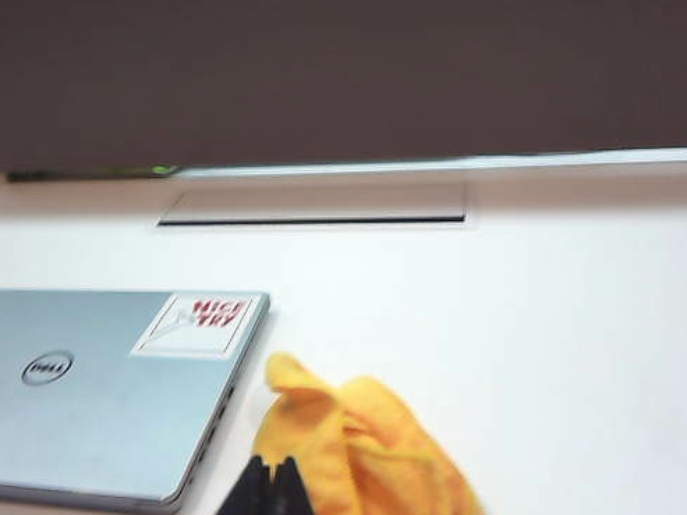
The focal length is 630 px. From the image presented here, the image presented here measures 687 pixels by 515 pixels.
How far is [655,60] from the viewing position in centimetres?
68.8

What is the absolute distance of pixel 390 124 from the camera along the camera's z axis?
0.786 m

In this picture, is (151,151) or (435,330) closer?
(435,330)

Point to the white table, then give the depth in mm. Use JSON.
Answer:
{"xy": [577, 309], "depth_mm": 554}

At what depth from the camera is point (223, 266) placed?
678 millimetres

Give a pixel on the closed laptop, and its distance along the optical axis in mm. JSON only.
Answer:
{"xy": [63, 393], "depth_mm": 501}

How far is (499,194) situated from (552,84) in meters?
0.137

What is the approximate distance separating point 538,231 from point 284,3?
38.1cm

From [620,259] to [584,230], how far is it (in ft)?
0.202

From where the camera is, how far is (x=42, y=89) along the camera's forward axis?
2.761 feet

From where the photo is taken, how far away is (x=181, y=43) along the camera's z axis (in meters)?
0.766

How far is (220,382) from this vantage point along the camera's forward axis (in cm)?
49.3

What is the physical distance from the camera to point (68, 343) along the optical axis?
1.829 feet

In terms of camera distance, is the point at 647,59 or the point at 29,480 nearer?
the point at 29,480

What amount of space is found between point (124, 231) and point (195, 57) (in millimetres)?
232

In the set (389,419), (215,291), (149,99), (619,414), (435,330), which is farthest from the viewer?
(149,99)

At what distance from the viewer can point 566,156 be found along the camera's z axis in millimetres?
817

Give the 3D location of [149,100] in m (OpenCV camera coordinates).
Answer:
(-0.254, -0.206, 0.823)

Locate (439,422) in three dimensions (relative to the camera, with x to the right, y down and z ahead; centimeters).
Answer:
(6.9, 11.9, 46.2)
